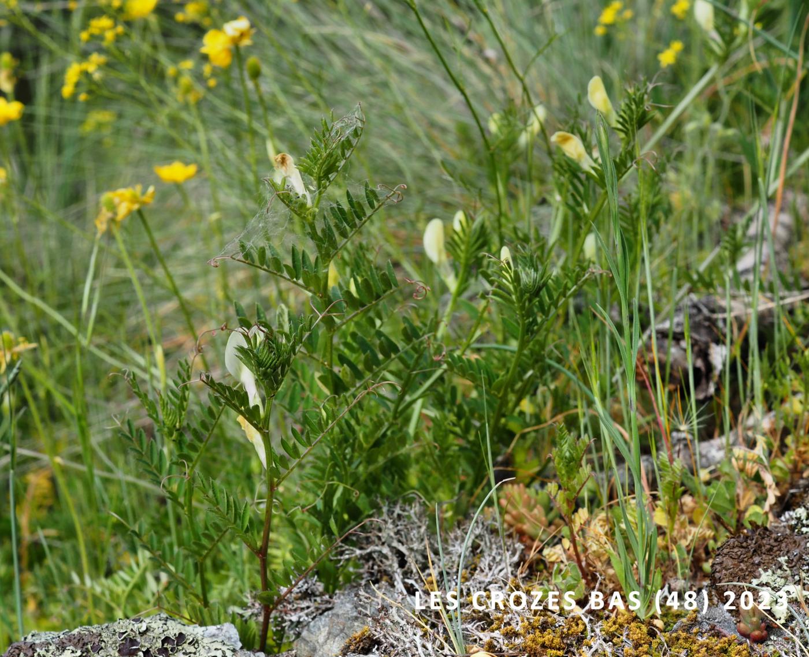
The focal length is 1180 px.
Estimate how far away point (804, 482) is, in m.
0.366
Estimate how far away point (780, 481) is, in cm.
37.1
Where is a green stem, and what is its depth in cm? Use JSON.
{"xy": [144, 307], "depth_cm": 39.5}
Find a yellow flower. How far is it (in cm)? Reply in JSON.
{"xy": [122, 204], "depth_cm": 42.5}
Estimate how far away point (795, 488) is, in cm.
36.7
